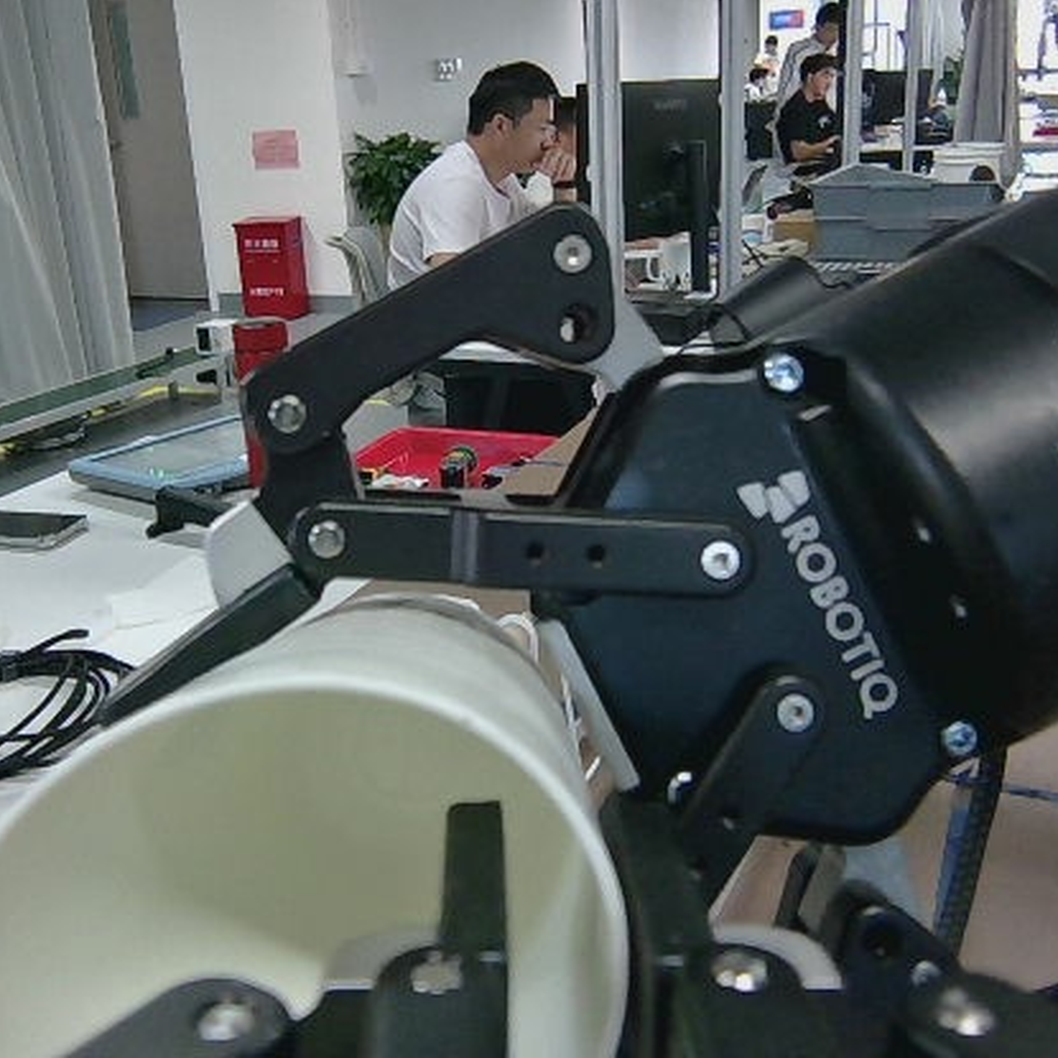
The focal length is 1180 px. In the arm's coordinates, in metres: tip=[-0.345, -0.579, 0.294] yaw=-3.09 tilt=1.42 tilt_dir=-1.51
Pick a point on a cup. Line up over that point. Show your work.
Cup: pixel (251, 829)
Going straight down, the gripper lands at: (577, 874)
Gap right in the picture ≈ -0.052 m
Gap up in the picture ≈ 0.031 m
Picture right, in the arm's axes = (cos(yaw), sin(yaw)) = (cos(-3.09), sin(-3.09)) = (-0.999, -0.052)
Picture up, in the arm's axes = (-sin(yaw), cos(yaw)) = (0.052, -0.999)
Move = gap right × picture right + gap up × picture up = -0.052 × (-0.999, -0.052) + 0.031 × (0.052, -0.999) = (0.054, -0.028) m
Target = tip + move = (-0.345, -0.579) + (0.054, -0.028) = (-0.291, -0.607) m
Distance to move = √(0.054² + (-0.028)²) = 0.061 m
Lined up before the move (within 0.02 m)? 0.061 ≥ 0.02, so no
